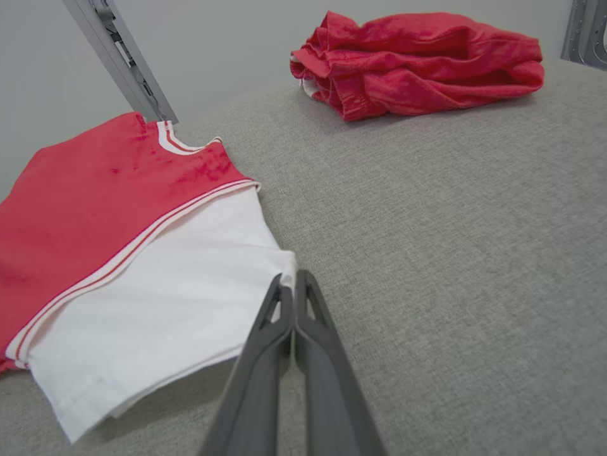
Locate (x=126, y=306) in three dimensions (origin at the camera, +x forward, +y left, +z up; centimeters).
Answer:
(13.9, 8.1, -3.6)

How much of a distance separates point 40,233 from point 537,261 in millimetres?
285

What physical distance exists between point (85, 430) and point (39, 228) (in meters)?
0.16

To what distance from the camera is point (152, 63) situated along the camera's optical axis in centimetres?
55.8

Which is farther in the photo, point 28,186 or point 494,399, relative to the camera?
point 28,186

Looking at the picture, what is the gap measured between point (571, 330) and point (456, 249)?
0.05 metres

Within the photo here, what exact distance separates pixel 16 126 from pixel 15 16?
190 mm

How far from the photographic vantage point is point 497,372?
4.31 inches

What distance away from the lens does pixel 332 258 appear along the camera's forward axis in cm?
15.4

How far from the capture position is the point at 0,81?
494 mm

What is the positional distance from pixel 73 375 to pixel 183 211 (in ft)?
0.30

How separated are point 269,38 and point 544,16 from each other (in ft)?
2.10

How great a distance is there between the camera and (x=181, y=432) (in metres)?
0.11

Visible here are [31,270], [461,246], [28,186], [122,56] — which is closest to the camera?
[461,246]

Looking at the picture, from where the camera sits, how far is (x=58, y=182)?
0.25 m

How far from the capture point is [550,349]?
11.0 cm

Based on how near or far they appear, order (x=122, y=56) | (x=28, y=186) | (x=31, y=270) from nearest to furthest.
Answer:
(x=31, y=270), (x=28, y=186), (x=122, y=56)

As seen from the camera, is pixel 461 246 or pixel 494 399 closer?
pixel 494 399

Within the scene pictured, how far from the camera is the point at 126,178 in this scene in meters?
0.23

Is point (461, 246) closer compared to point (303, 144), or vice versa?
point (461, 246)

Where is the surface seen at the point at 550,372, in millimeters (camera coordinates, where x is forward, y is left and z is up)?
(106, -83, -49)

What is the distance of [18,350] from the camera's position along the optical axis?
0.448ft

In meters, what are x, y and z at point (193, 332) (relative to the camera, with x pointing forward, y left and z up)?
(0.123, 0.044, -0.042)
